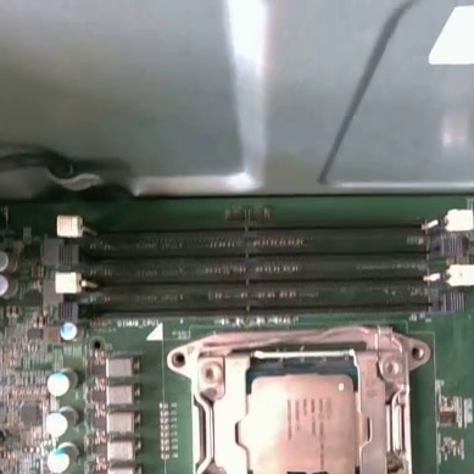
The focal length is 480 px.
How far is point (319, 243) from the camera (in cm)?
19.0
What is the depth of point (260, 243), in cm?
19.0
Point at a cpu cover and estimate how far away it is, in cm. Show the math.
Pixel: (379, 414)
Edges: (193, 429), (408, 419)
Size in the image = sqrt((408 - 193)^2 + (429 - 419)^2) = 215 px
Actual size: about 8.2 cm
Distance = focal length * actual size / size in the image = 480 * 8.2 / 215 = 18.3 cm
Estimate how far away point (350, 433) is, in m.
0.182
